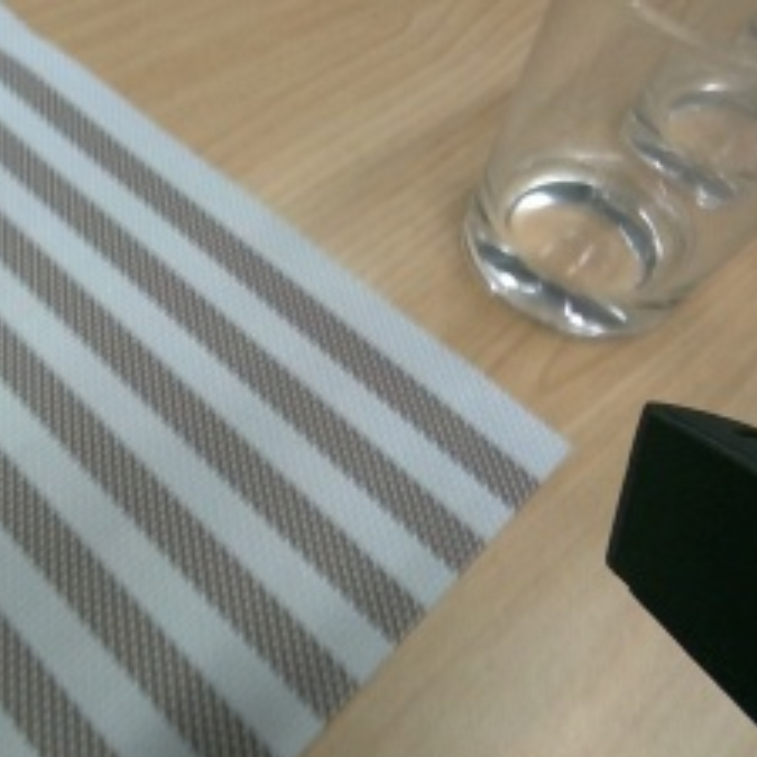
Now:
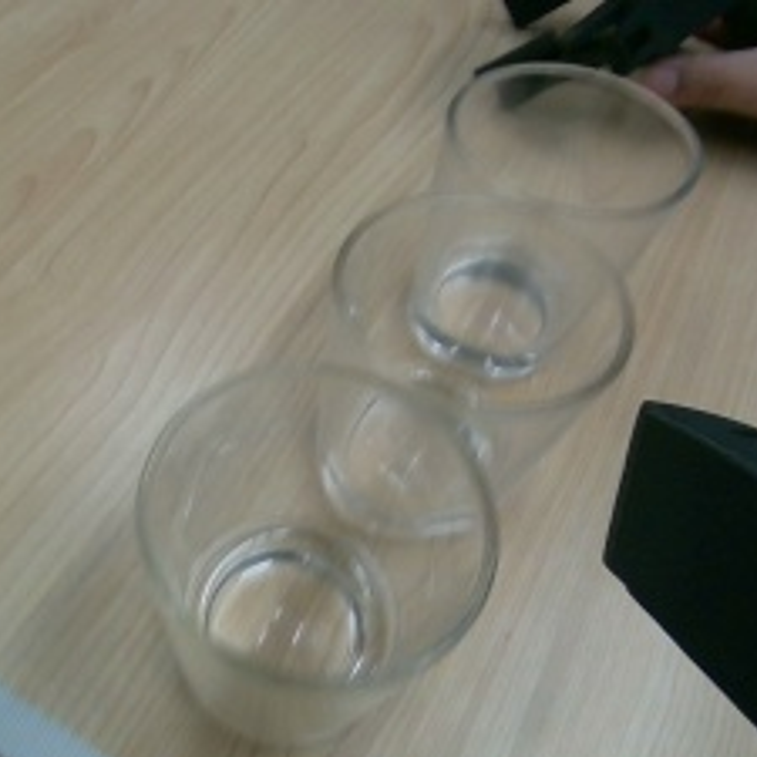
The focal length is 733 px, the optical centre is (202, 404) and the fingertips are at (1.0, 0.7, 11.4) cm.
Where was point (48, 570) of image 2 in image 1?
[341, 155]
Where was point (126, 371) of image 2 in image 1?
[430, 32]
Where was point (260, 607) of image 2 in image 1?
[553, 224]
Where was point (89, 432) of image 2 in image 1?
[390, 68]
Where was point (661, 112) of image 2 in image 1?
out of view
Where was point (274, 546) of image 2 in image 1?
[575, 176]
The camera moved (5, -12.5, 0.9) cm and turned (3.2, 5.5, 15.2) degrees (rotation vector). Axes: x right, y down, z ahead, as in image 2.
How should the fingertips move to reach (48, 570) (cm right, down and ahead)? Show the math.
In image 1: (341, 155)
Lens distortion: small
Without the rotation = (341, 155) rotated by (-3.2, -5.5, -15.2) degrees = (206, 184)
Parallax in y = 184 − 570 = -386 px
Pixels from centre = 184 − 404 = -220 px
Depth = (focal length × move down − pixels from centre × move ahead) ÷ parallax = (733 × (-12.5) − (-220) × 0.9) ÷ (-386) = (-9162.5 − (-198)) ÷ (-386) = -8964.5 ÷ (-386) = 23.2 cm
Right of the camera = (x − centre x) × depth ÷ focal length = (48 − 202) × 23.2 ÷ 733 = -4.9 cm
Down from the camera = (y − centre y) × depth ÷ focal length = (570 − 404) × 23.2 ÷ 733 = 5.3 cm
Offset = (right, down, depth) − fingertips = (-4.9, 5.3, 23.2) − (1.0, 0.7, 11.4) = (-5.9, 4.6, 11.8) cm
Between the fingers? no
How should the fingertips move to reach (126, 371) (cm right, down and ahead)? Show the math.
In image 1: (430, 32)
Lens distortion: small
Without the rotation = (430, 32) rotated by (-3.2, -5.5, -15.2) degrees = (256, 53)
Parallax in y = 53 − 371 = -318 px
Pixels from centre = 53 − 404 = -351 px
Depth = (focal length × move down − pixels from centre × move ahead) ÷ parallax = (733 × (-12.5) − (-351) × 0.9) ÷ (-318) = (-9162.5 − (-315.9)) ÷ (-318) = -8846.6 ÷ (-318) = 27.8 cm
Right of the camera = (x − centre x) × depth ÷ focal length = (126 − 202) × 27.8 ÷ 733 = -2.9 cm
Down from the camera = (y − centre y) × depth ÷ focal length = (371 − 404) × 27.8 ÷ 733 = -1.3 cm
Offset = (right, down, depth) − fingertips = (-2.9, -1.3, 27.8) − (1.0, 0.7, 11.4) = (-3.9, -2.0, 16.4) cm
Between the fingers? no
